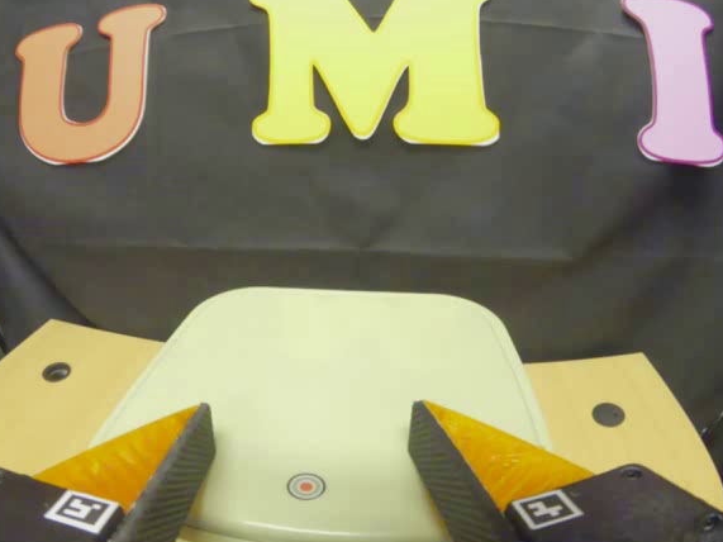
Which is the closer of the two, the spot at pixel (x=132, y=191) or the spot at pixel (x=203, y=503)?
The spot at pixel (x=203, y=503)
Identify whichever of the spot at pixel (x=327, y=48) and the spot at pixel (x=113, y=239) lies farther from the camera.
The spot at pixel (x=113, y=239)
Depth to the spot at pixel (x=255, y=521), please. Roughly is fine.
117 millimeters
Depth reading at the spot at pixel (x=174, y=184)? Roughly is fine.
551 millimeters
From this vantage point, how far off is the spot at pixel (x=248, y=163)? Roughly is fine.
545 millimeters
how far apart the spot at pixel (x=255, y=521) and the spot at pixel (x=174, y=184)
Roughly is fine.
557 millimeters
